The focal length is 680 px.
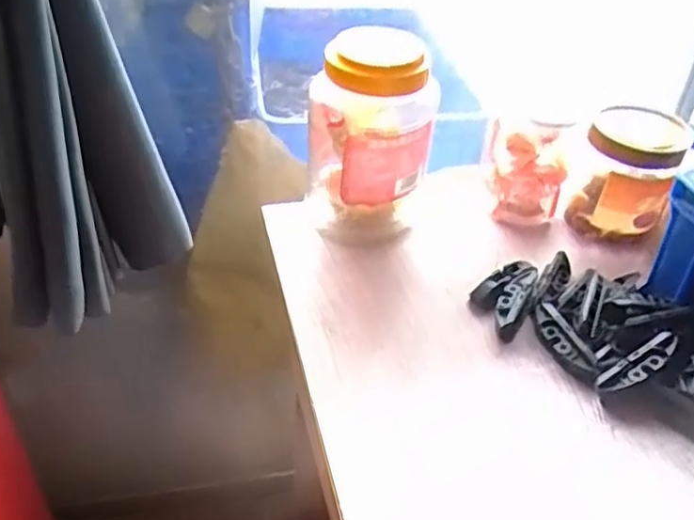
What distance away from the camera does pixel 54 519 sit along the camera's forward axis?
115.3 cm

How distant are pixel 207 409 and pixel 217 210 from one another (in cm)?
39.2

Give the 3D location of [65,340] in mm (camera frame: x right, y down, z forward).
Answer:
(-496, 142, 1193)

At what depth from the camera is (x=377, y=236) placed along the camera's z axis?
0.634m

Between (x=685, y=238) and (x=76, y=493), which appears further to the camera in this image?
(x=76, y=493)

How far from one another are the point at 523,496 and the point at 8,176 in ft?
2.429

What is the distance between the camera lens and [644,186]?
60.9 cm

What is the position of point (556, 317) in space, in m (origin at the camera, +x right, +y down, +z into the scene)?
(0.164, 0.045, 0.534)

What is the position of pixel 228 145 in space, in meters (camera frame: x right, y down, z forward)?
(-0.165, -0.159, 0.946)

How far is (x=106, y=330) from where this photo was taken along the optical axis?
1.215 metres

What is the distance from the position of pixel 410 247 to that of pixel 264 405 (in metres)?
0.660

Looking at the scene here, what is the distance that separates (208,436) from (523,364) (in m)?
0.827

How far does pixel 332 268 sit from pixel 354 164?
0.093m

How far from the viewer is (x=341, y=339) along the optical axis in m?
0.530

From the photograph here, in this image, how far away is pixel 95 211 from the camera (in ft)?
2.427

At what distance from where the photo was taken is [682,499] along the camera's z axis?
1.437 ft

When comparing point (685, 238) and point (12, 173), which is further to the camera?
point (12, 173)

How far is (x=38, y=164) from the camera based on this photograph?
0.809m

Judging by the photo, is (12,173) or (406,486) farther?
(12,173)

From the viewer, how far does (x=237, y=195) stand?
1010 mm

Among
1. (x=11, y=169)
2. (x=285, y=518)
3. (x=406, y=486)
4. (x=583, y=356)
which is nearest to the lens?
(x=406, y=486)

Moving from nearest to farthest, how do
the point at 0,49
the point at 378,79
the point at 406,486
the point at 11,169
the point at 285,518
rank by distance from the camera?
the point at 406,486 → the point at 378,79 → the point at 0,49 → the point at 11,169 → the point at 285,518

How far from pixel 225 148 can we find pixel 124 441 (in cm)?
59.4
